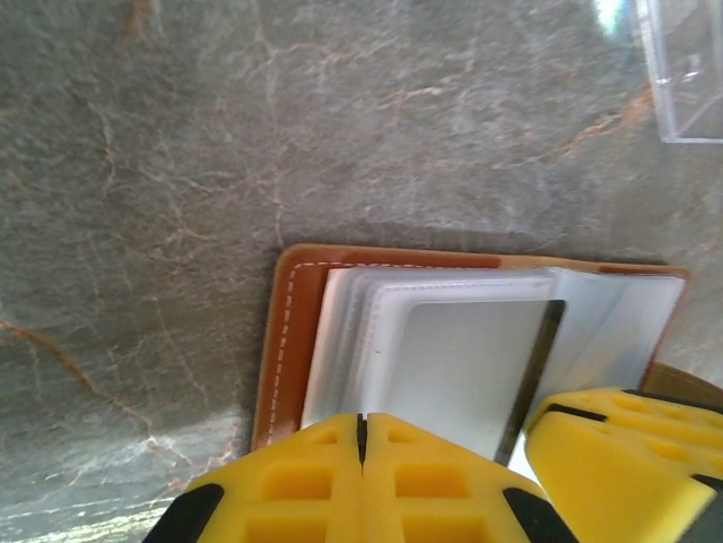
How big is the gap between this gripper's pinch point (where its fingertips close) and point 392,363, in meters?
0.018

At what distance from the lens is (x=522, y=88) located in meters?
0.101

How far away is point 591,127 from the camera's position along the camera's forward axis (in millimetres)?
116

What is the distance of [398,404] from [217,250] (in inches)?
2.27

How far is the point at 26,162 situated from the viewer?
0.209 ft

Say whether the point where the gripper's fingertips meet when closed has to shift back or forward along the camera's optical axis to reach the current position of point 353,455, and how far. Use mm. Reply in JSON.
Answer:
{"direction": "back", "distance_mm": 21}

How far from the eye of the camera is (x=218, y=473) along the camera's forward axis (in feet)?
0.219

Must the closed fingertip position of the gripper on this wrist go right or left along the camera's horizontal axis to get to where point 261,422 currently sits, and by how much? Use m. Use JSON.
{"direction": "left", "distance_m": 0.022}

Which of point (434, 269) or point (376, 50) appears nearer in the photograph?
point (376, 50)

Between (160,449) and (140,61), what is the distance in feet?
0.242

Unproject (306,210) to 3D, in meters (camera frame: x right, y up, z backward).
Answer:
(-0.010, 0.012, -0.087)

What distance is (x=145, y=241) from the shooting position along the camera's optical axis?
0.247 feet

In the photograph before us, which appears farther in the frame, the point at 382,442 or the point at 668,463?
the point at 668,463

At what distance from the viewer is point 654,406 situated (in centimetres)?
13.8

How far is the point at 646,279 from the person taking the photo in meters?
0.147

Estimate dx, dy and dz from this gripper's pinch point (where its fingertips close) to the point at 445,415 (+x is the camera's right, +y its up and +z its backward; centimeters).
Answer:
(2.3, -0.4, -2.6)

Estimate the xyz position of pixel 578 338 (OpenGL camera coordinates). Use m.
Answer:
(0.070, -0.021, -0.139)

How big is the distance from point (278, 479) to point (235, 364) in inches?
1.14

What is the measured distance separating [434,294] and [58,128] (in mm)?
75

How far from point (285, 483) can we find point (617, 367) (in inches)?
5.43

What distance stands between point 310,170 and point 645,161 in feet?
0.357

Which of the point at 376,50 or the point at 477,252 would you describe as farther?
the point at 477,252

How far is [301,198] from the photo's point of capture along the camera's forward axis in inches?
3.38

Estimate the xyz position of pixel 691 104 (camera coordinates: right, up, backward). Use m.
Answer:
(0.101, 0.051, -0.133)

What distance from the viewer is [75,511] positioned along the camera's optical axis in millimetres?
88
